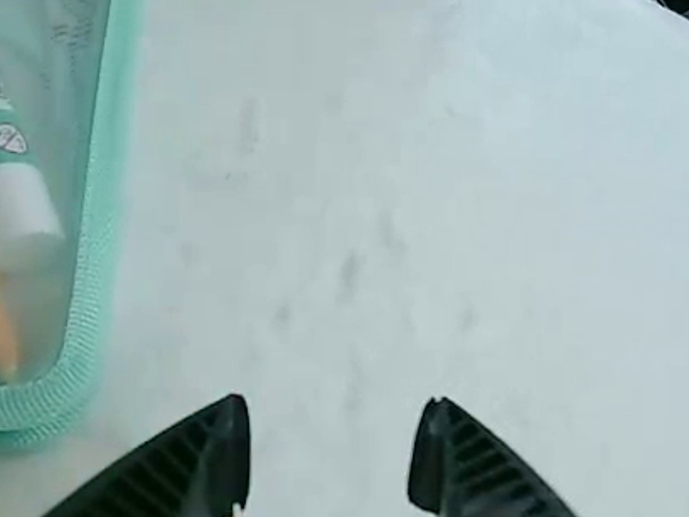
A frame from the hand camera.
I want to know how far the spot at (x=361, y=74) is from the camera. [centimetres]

about 32.1 centimetres

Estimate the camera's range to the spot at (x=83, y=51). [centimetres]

about 26.6 centimetres

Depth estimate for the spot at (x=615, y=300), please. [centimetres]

about 31.4 centimetres

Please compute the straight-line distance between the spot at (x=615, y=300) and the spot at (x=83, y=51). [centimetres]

about 22.5 centimetres

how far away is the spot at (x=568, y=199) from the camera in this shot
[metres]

about 0.335 metres

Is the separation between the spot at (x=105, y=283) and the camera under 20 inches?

yes

